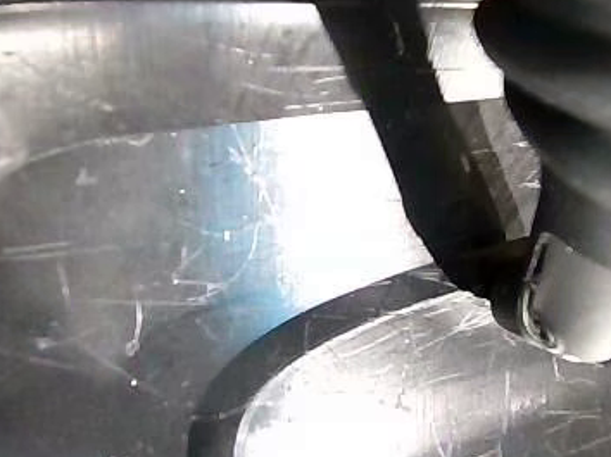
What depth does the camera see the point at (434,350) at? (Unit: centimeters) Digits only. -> 11.1
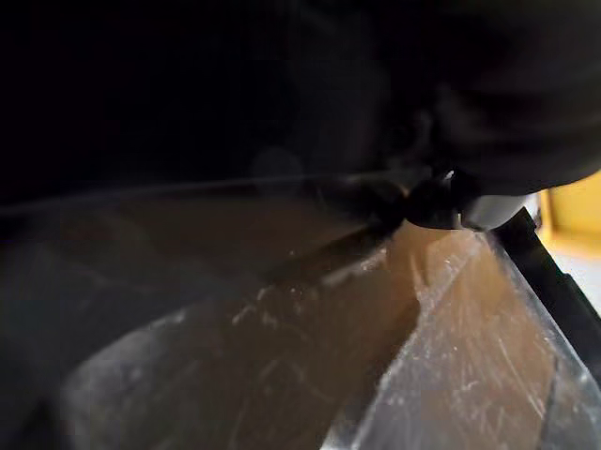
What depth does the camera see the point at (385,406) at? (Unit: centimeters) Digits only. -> 6.6
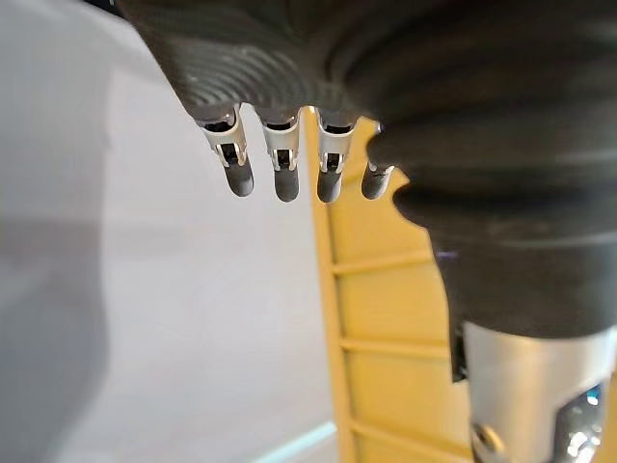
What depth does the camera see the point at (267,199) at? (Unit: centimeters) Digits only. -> 82.1
